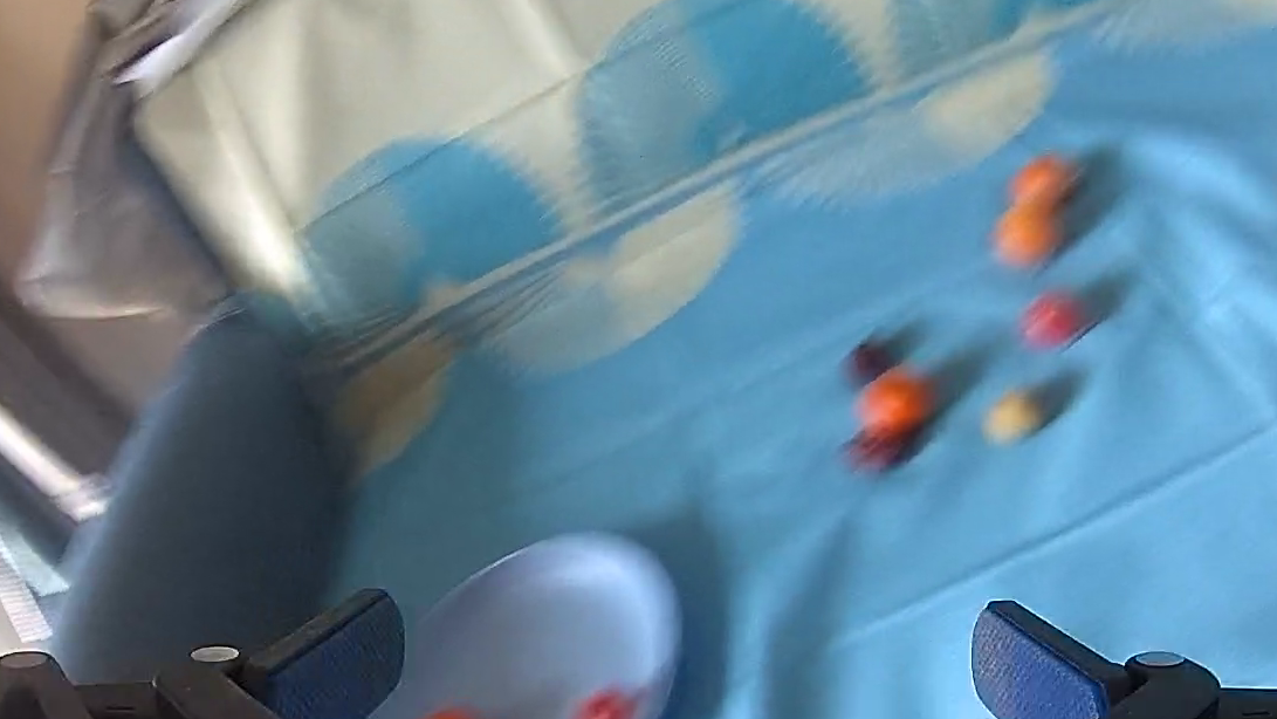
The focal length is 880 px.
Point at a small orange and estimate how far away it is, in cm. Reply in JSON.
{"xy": [894, 408], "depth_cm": 45.3}
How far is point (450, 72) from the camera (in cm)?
67.7
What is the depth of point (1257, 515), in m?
0.32
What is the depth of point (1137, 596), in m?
0.33
